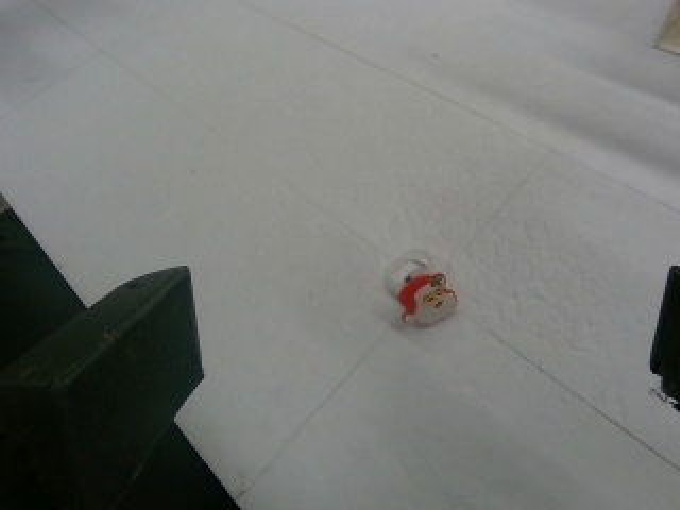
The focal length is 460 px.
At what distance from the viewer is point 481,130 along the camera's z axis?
0.23 m

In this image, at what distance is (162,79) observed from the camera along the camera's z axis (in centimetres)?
31.2

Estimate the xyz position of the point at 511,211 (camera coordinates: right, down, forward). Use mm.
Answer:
(77, -20, 202)

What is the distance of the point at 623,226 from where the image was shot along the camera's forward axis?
0.19 meters

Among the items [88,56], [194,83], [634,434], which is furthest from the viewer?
[88,56]

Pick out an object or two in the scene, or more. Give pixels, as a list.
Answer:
- Santa ring (421, 294)

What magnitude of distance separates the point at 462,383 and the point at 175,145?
0.21 metres

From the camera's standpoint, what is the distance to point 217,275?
0.22 m

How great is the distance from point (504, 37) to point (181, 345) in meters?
0.26

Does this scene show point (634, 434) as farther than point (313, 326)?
No

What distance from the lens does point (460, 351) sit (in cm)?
17.7

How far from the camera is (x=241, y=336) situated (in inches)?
8.02

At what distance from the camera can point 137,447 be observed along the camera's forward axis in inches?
2.87

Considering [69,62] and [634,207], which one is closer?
[634,207]

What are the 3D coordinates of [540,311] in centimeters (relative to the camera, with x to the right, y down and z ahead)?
(8.0, 2.2, 17.7)

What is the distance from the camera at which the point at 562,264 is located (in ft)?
0.60

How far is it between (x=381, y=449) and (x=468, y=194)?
11.8cm

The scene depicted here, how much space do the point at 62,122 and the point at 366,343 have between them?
25.6 cm
